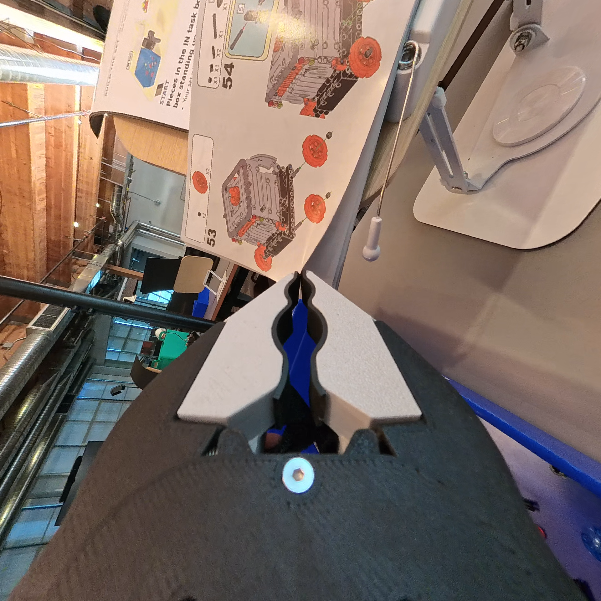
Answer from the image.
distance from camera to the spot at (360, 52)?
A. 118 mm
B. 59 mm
A
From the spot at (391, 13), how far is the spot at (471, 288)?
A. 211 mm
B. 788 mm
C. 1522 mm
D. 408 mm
A
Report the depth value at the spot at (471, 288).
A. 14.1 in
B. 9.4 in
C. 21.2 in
B
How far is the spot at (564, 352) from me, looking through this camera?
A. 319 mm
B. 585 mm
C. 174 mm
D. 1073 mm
C
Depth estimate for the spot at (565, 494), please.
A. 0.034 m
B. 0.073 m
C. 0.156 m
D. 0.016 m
C
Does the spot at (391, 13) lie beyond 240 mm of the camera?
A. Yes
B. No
B
